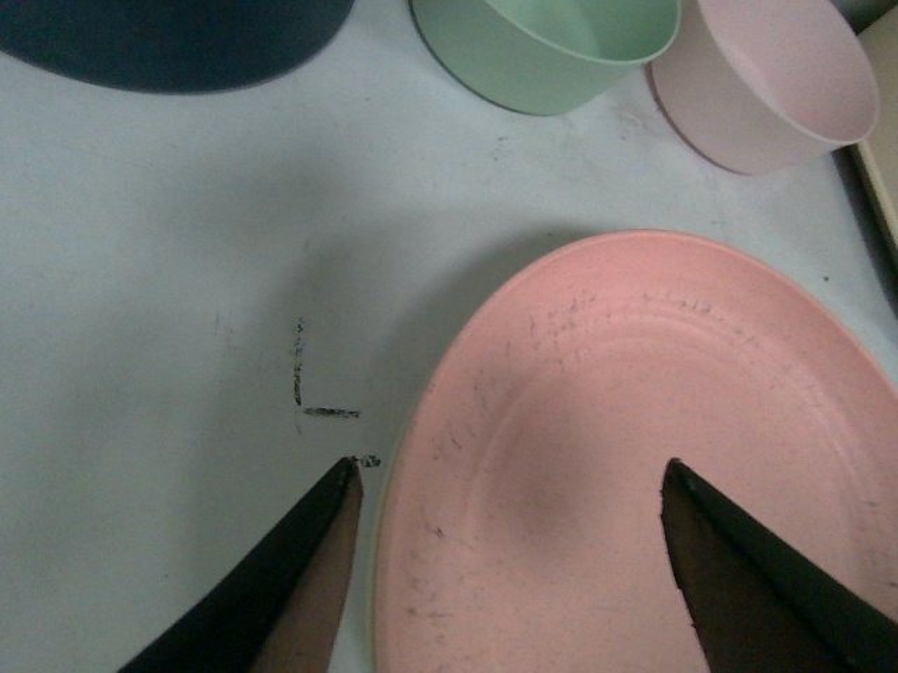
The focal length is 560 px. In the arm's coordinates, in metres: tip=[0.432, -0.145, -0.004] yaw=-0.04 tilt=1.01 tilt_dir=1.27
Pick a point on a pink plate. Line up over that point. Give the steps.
Pink plate: at (632, 449)
Spot straight below the gripper: (405, 503)
Offset right in the image ≈ 0.085 m
Offset up in the image ≈ 0.026 m
Image right, in the arm's axes = (cos(yaw), sin(yaw)) = (cos(-0.04), sin(-0.04)) = (0.999, -0.040)
Image up, in the arm's axes = (-sin(yaw), cos(yaw)) = (0.040, 0.999)
Move = offset right · image right + offset up · image up = 0.085 · (0.999, -0.040) + 0.026 · (0.040, 0.999) = (0.086, 0.023) m
New position = tip + move = (0.432, -0.145) + (0.086, 0.023) = (0.518, -0.122) m
Distance to move = √(0.086² + 0.023²) = 0.089 m
Lined up before moving (within 0.02 m)? 0.089 ≥ 0.02, so no
